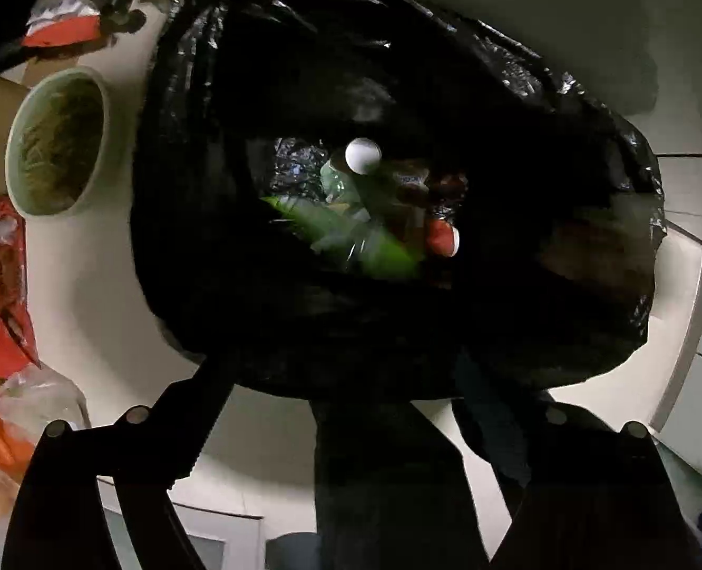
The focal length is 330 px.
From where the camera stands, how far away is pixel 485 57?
13.4cm

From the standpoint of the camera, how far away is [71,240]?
1.532 feet

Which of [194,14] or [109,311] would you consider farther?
[109,311]

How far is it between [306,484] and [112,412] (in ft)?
1.620

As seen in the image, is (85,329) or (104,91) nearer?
(104,91)

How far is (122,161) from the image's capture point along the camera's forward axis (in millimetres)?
457

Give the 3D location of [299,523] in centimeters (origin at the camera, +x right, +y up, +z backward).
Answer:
(-13.9, -66.9, -71.5)

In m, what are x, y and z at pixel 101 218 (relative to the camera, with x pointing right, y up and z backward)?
(-0.474, 0.120, -0.473)

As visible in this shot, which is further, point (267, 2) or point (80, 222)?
point (80, 222)

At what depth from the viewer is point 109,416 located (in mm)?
562

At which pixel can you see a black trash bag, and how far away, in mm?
(450,82), 165 mm

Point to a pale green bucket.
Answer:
(59,140)

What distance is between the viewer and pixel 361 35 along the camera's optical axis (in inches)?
5.52

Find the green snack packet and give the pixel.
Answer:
[345, 234]

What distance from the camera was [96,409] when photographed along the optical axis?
55.0 cm

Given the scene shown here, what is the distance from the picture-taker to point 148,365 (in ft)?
1.818

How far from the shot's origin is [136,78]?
422 mm

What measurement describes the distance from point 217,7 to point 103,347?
0.682 meters

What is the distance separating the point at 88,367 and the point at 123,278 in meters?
0.252

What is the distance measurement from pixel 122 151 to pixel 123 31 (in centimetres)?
28.2
